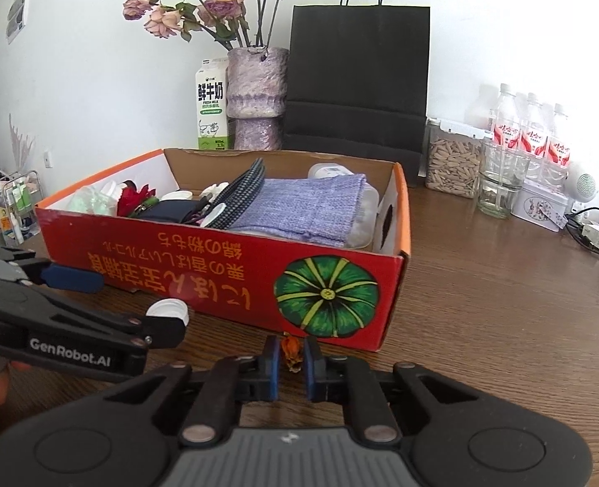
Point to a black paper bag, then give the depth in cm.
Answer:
(357, 77), 47.2 cm

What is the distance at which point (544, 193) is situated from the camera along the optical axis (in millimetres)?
389

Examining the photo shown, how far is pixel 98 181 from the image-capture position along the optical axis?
30.1cm

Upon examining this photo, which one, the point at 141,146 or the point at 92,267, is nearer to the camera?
the point at 92,267

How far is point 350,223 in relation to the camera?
0.689 feet

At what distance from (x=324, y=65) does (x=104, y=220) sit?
46.0 cm

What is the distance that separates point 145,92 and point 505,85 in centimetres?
92.0

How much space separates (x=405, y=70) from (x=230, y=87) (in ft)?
1.093

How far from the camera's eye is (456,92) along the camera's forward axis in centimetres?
49.9

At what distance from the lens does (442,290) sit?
24.4 centimetres

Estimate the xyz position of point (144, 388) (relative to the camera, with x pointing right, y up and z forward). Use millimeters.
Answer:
(-43, -39, 70)

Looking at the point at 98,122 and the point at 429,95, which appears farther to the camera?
the point at 98,122

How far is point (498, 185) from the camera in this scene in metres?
0.411

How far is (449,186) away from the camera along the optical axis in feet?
1.609

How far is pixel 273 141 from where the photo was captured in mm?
613

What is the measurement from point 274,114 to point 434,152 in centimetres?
30.6

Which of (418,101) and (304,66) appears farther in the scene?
(304,66)

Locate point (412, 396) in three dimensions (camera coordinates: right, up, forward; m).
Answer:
(0.030, -0.039, 0.070)
